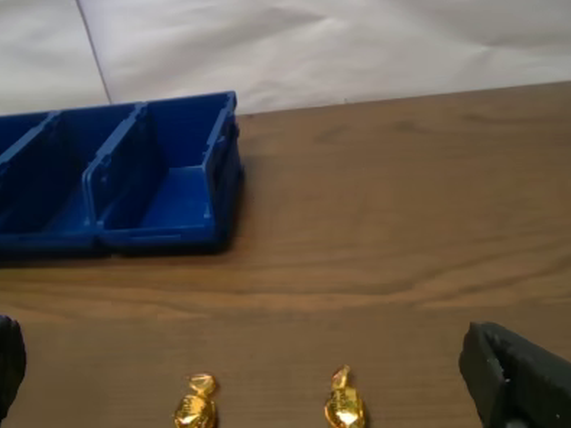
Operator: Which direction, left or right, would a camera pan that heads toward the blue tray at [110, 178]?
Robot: Left
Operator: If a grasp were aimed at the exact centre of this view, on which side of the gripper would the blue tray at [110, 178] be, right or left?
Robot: Left
